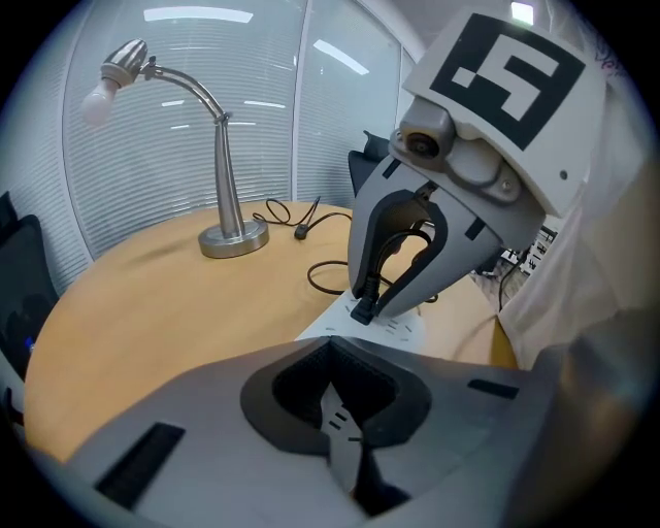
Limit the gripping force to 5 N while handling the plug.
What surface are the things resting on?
They are on a light wooden table with a rounded edge.
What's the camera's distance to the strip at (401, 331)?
12 centimetres
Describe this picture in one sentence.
A grey gripper with a black and white marker on it holds a black plug over a white power strip, while another gripper fills the foreground and a silver desk lamp stands behind them.
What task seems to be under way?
Plugging a cord into a power strip
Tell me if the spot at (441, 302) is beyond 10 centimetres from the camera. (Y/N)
Y
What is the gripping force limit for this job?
5 N
